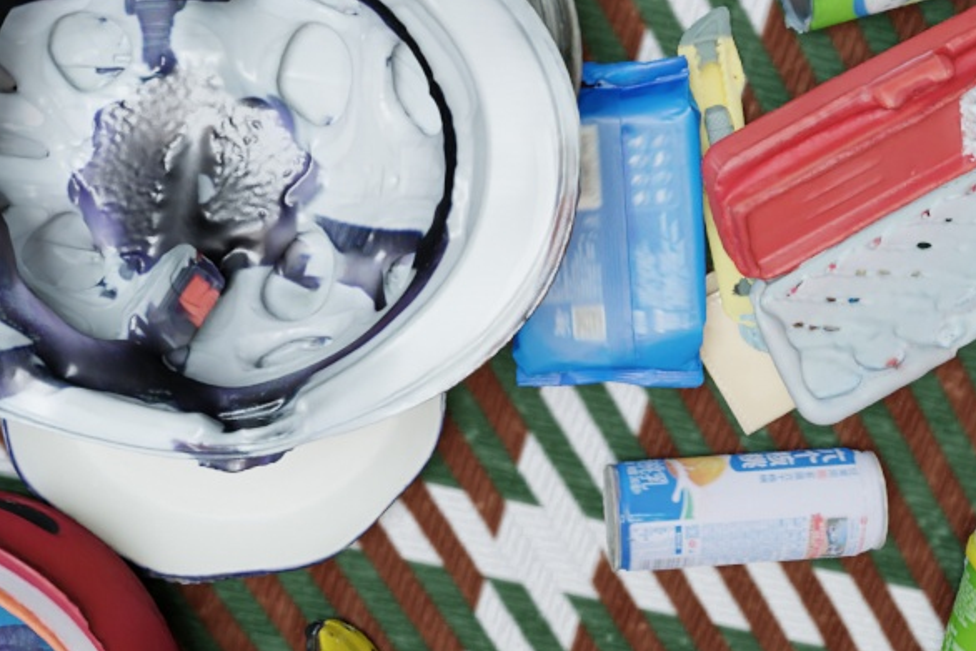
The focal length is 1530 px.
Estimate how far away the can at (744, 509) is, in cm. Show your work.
Edge pixels: (604, 518), (887, 498)
Actual size ≈ 14.0 cm
Apparent size = √((887 - 604)² + (518 - 498)²) = 284 px
Distance from the camera = focal length · actual size / apparent size = 1530 · 14.0 / 284 = 75.4 cm
